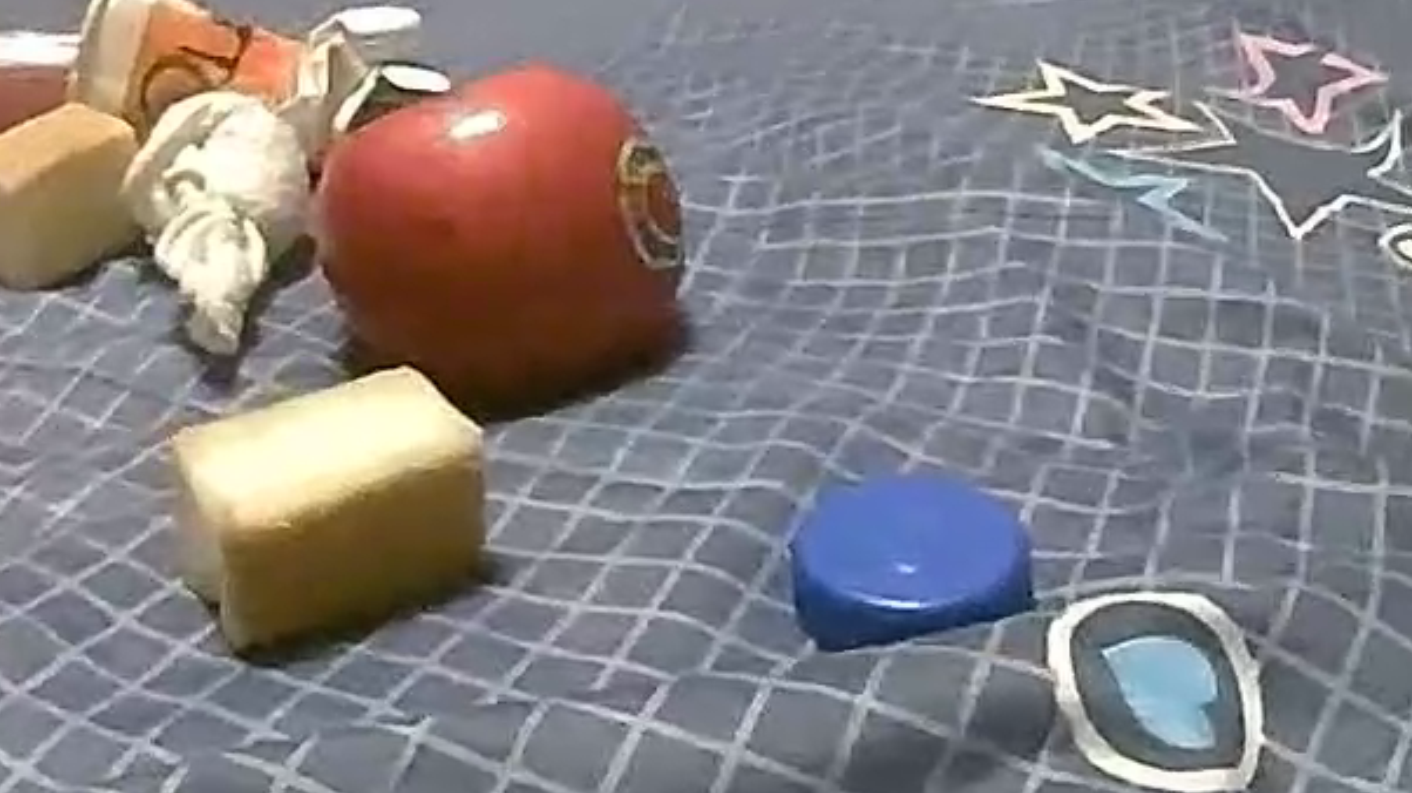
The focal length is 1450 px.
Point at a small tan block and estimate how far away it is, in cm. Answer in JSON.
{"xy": [327, 512], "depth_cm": 21.4}
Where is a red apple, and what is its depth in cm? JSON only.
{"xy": [496, 226], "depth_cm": 27.3}
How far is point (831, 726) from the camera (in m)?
0.188
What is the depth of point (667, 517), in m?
0.247
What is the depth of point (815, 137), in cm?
42.6
